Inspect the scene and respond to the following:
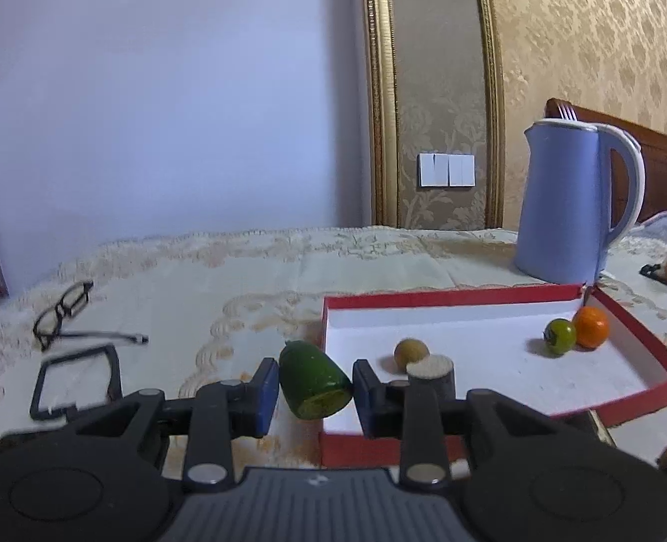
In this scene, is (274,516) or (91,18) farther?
(91,18)

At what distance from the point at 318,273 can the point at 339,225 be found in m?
0.56

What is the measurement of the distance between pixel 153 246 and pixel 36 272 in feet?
2.10

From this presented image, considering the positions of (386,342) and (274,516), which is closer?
(274,516)

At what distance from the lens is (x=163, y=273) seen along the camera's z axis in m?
0.54

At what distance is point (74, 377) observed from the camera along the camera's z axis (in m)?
0.28

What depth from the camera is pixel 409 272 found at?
1.705 feet

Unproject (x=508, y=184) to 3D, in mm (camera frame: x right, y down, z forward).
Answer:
(541, -266, 1045)

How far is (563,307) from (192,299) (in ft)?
1.49

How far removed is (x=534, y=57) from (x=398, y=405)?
50.83 inches

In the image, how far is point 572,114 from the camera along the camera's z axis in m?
0.96

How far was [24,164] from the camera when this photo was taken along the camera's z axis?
0.80m

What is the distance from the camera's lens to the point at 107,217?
0.92 meters

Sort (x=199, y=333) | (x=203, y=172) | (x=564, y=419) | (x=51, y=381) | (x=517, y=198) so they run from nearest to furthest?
(x=564, y=419) → (x=51, y=381) → (x=199, y=333) → (x=203, y=172) → (x=517, y=198)

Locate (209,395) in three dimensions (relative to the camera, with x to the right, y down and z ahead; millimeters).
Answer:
(-33, 33, 92)

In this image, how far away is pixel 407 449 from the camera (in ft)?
0.23

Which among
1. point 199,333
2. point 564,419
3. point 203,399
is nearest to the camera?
point 203,399

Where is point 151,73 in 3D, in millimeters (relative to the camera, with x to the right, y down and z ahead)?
(-485, -537, 818)

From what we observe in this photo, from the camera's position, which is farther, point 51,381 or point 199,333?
point 199,333

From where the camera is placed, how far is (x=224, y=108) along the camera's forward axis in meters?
0.90

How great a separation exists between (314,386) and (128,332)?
330mm

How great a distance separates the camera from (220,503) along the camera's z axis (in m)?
0.05

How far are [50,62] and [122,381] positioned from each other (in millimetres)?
1048
